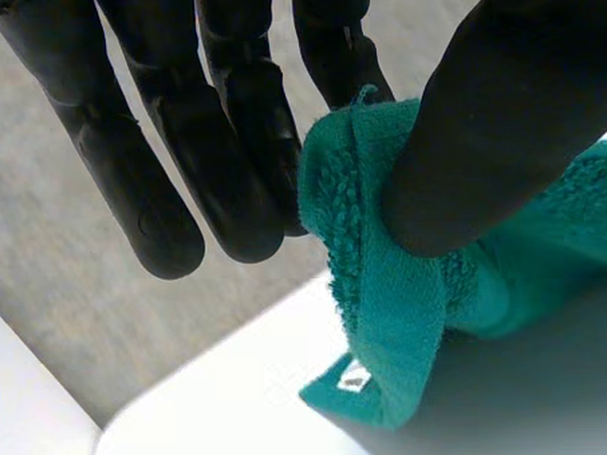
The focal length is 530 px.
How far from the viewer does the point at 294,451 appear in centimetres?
37.7

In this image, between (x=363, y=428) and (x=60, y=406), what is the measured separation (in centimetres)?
42.9

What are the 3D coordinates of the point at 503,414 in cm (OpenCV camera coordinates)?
(11.7, 11.0, 30.0)

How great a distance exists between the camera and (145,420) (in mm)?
600

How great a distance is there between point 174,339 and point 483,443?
0.48m

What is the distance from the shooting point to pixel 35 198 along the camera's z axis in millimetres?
631

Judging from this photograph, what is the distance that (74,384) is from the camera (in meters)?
0.67

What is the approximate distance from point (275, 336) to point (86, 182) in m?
0.29

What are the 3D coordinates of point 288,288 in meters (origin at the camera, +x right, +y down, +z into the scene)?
(-0.020, 0.083, 0.706)

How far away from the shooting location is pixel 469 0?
27.43 inches

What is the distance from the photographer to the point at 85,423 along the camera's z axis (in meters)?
0.64

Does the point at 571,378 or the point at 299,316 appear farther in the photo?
the point at 299,316

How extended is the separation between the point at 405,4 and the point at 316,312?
1.328 ft

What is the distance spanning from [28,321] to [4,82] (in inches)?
11.26

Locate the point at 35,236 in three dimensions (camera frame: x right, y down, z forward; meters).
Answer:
(-0.324, 0.011, 0.637)

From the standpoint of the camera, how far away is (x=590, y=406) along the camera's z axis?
27.2 cm

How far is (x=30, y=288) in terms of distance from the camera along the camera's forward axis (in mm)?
644

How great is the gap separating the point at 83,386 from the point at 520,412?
56.9 centimetres

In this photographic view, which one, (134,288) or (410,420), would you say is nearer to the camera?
(410,420)

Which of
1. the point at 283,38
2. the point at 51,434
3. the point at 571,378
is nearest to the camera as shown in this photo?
the point at 571,378

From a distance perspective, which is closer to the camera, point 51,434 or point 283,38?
point 51,434

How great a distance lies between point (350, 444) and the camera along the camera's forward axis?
1.143ft

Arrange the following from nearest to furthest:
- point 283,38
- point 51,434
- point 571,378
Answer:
point 571,378 < point 51,434 < point 283,38
